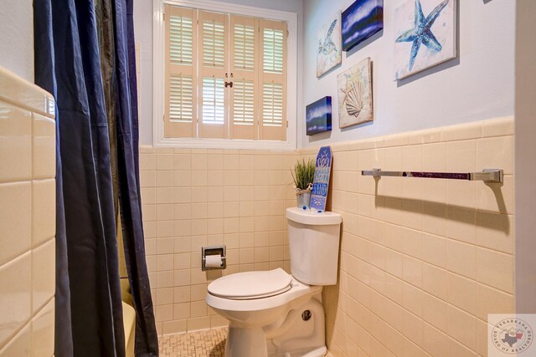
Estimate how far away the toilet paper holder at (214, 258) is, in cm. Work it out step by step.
Edge pixels: (213, 247), (213, 270)
Real size ≈ 16.2 cm
Apparent size = 270 - 247 = 23 px
Focal length ≈ 270 px
Depth = focal length · real size / apparent size = 270 · 16.2 / 23 = 190.2 cm
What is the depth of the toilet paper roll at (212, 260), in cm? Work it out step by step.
Edge pixels: (204, 261), (222, 261)
Real size ≈ 12.1 cm
Apparent size = 222 - 204 = 18 px
Depth = focal length · real size / apparent size = 270 · 12.1 / 18 = 181.5 cm
